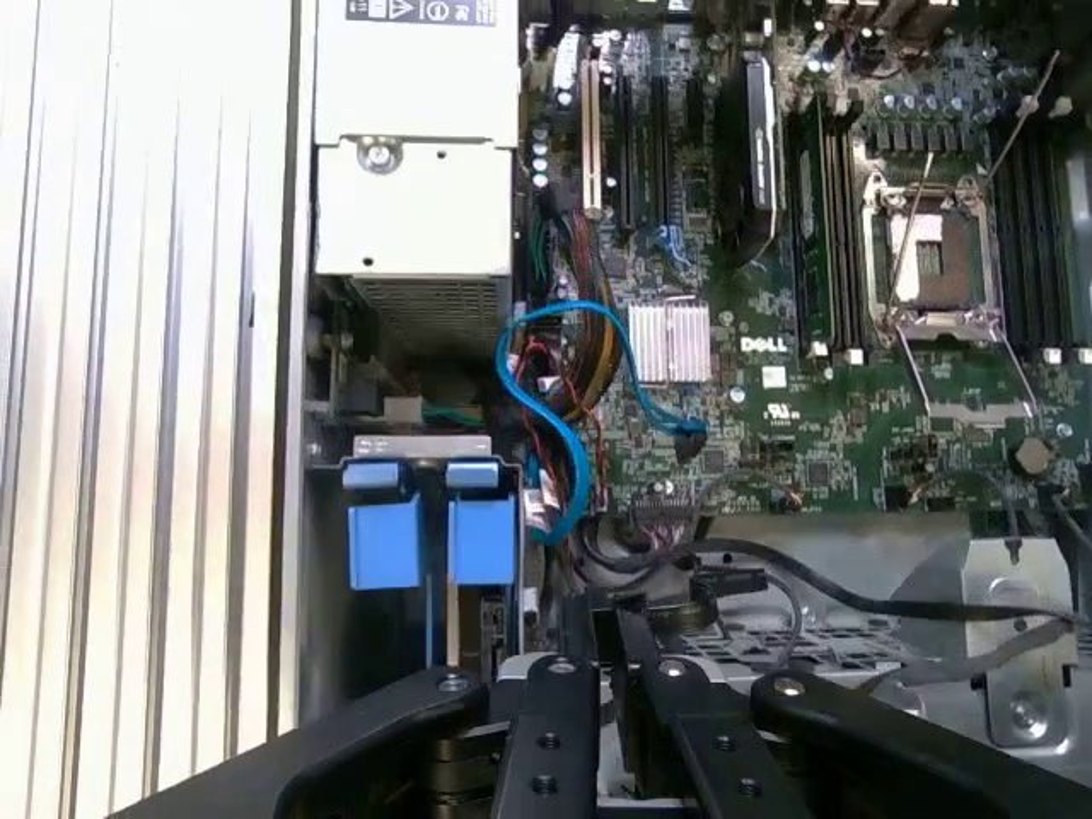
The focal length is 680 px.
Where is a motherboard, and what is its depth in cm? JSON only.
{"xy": [853, 340], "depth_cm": 36.2}
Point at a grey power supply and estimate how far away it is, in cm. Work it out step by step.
Location: (417, 186)
Edge pixels: (318, 172), (511, 178)
Apparent size = √((511 - 318)² + (178 - 172)²) = 193 px
Real size ≈ 6.1 cm
Distance from the camera = focal length · real size / apparent size = 680 · 6.1 / 193 = 21.5 cm
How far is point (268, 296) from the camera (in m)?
0.37
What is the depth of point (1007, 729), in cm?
27.7
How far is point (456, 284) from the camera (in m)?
0.22
